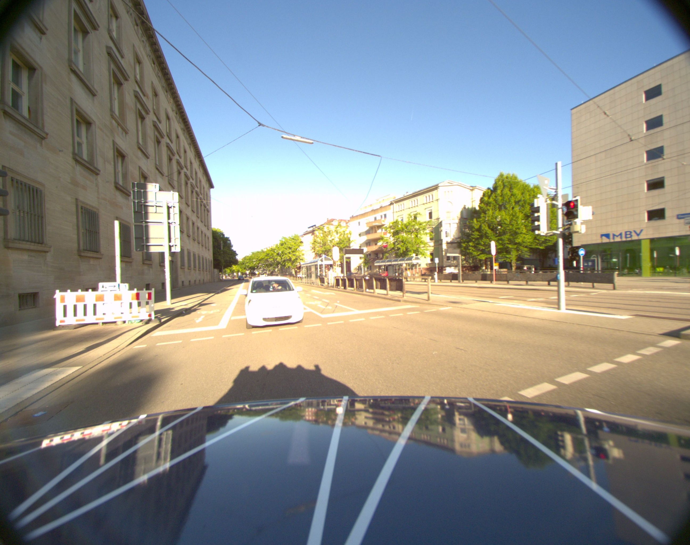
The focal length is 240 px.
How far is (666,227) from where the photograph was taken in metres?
25.7

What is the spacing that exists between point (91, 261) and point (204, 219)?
3344cm

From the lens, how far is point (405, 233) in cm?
4241

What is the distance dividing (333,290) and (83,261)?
45.9 feet

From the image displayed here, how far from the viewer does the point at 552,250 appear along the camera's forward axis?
5783 centimetres

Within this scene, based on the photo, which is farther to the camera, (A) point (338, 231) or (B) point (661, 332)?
(A) point (338, 231)

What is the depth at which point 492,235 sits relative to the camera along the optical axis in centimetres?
3254

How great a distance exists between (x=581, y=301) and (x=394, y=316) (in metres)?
8.49

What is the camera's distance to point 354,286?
56.2ft

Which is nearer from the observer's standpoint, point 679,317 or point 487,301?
point 679,317

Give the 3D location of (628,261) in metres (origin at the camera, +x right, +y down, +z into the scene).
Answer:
(33.71, -1.62, 28.98)

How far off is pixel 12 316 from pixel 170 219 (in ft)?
22.9

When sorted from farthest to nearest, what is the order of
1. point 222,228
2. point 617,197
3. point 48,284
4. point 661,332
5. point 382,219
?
point 222,228 → point 382,219 → point 617,197 → point 48,284 → point 661,332

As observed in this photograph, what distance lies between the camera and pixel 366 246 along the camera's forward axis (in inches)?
2315

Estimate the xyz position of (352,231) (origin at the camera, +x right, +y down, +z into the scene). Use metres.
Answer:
(1.61, -11.19, 62.55)

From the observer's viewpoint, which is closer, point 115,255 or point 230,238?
point 115,255

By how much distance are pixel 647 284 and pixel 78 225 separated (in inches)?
1375

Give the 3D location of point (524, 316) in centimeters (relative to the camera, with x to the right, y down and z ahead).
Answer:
(546, 126, 744)

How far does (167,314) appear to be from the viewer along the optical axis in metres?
10.2

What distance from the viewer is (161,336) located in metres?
7.05

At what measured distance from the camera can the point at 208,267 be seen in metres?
42.4

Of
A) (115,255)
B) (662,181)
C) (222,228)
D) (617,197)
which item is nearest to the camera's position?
(115,255)

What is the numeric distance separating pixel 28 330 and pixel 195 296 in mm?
11560
